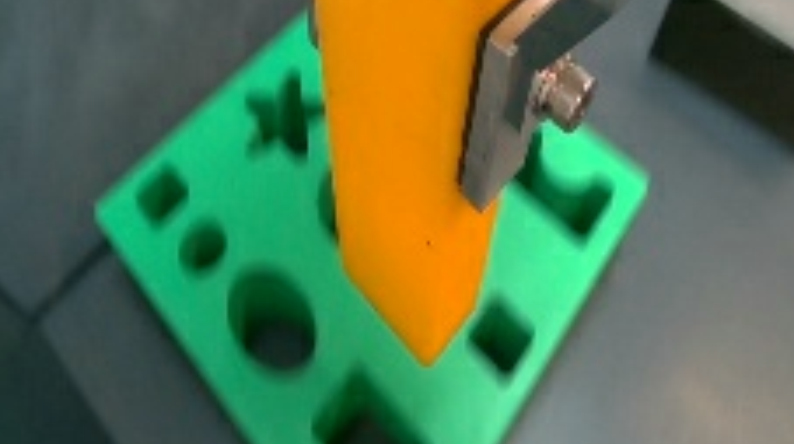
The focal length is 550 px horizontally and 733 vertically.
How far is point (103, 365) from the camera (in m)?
0.325
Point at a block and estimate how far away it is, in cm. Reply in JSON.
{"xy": [232, 228], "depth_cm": 30.6}
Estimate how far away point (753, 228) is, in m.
0.358
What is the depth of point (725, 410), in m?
0.306
